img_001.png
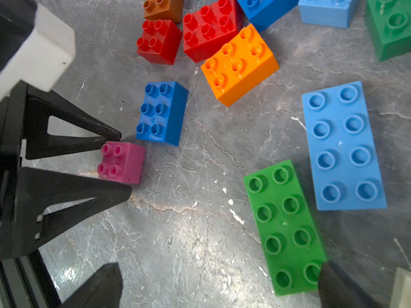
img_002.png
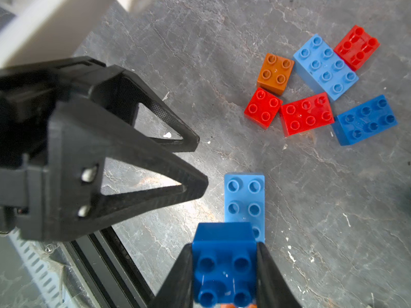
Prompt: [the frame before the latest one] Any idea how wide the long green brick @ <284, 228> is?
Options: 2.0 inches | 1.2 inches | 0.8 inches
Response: 1.2 inches

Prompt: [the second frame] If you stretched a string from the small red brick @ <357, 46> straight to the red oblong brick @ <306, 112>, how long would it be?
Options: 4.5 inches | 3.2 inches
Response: 3.2 inches

